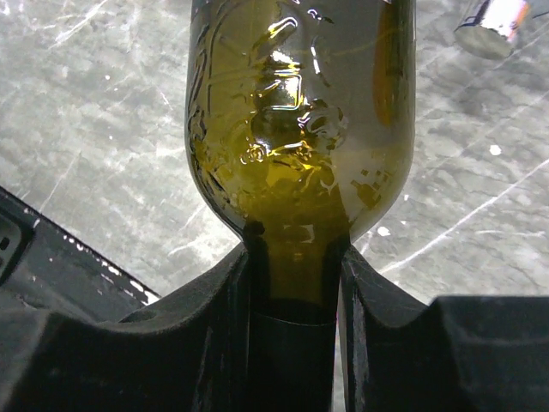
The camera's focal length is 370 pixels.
The front-to-back separation from the point at <297, 75> back to the point at <464, 151> is 14.5 cm.
In camera coordinates, the point at <308, 313> has a depth of 11.6 cm.
From the camera's viewpoint, the closer of the point at <388, 27> and the point at <59, 238> is the point at <388, 27>.
The distance from the camera to the point at <181, 123> is 28.2 cm.
In camera coordinates, the point at <114, 57> has a depth of 28.9 cm.
